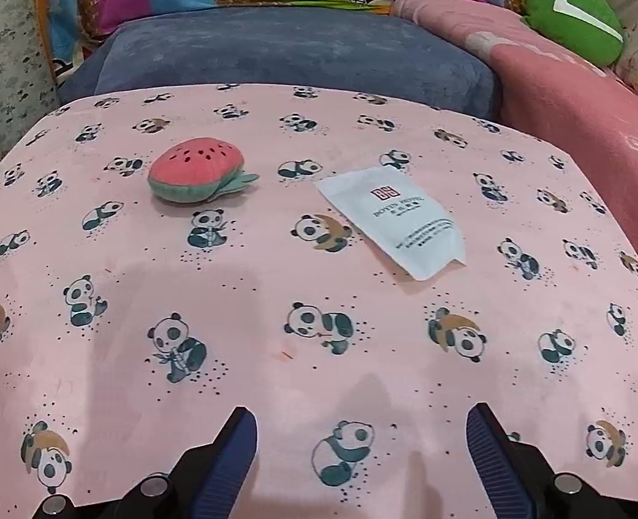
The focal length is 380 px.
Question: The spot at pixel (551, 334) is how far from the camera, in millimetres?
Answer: It's 202 millimetres away.

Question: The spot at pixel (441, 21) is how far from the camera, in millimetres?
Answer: It's 733 millimetres away.

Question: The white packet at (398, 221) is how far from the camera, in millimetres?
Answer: It's 230 millimetres away.

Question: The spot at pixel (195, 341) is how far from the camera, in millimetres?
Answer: It's 180 millimetres away.

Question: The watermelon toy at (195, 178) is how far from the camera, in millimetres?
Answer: It's 220 millimetres away.

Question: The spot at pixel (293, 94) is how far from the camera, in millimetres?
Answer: It's 377 millimetres away.

